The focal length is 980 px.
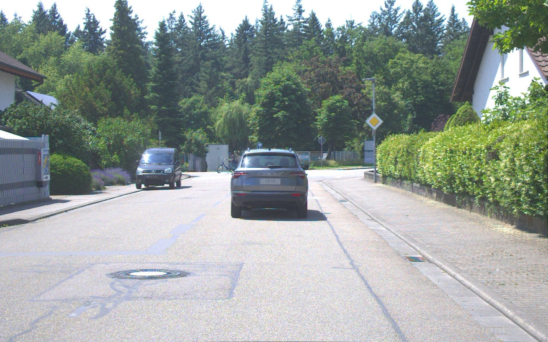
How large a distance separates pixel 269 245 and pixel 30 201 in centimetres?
1473

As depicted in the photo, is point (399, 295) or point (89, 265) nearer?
point (399, 295)

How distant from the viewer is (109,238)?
16840mm

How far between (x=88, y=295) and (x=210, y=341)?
263 cm

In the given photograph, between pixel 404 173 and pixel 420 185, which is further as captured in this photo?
pixel 404 173

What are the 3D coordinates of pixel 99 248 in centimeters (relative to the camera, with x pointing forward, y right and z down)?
(1515, -267, 124)

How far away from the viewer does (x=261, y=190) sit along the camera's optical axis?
21652 millimetres

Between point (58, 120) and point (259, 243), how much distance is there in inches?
898

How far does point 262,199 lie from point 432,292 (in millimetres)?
10943

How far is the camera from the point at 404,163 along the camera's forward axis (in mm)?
35899

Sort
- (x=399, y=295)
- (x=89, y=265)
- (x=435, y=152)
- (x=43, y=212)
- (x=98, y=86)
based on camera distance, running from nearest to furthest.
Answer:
(x=399, y=295), (x=89, y=265), (x=43, y=212), (x=435, y=152), (x=98, y=86)

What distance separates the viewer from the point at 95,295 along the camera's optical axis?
1010cm

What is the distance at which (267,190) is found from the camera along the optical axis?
21570mm

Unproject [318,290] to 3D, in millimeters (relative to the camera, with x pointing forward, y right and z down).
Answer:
(10699, 512, 1338)

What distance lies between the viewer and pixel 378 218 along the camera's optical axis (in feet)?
75.3

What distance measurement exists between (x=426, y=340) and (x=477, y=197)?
15214 millimetres

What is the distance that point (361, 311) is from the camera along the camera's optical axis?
30.7ft

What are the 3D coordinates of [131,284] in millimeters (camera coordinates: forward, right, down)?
(10634, -1532, 1268)

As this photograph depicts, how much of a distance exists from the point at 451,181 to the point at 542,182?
30.6 ft

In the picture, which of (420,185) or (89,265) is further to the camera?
(420,185)

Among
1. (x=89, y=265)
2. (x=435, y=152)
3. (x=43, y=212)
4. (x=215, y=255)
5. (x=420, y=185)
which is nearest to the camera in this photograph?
(x=89, y=265)

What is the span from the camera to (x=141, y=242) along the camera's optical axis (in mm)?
16185

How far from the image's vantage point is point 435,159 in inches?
1056
